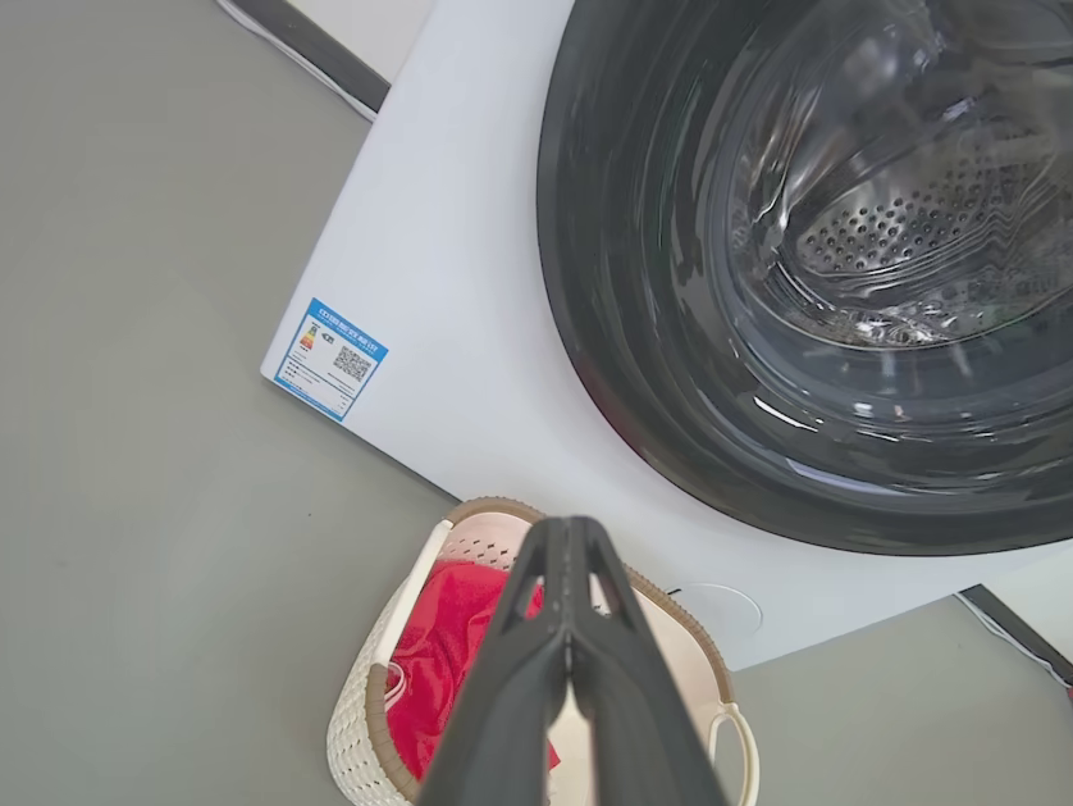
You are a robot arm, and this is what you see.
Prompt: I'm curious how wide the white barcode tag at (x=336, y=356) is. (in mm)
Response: 71 mm

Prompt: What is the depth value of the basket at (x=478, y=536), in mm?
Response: 500 mm

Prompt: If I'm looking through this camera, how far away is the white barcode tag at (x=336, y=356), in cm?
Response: 53.0 cm

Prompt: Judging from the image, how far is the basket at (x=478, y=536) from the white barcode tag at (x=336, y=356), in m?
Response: 0.196 m

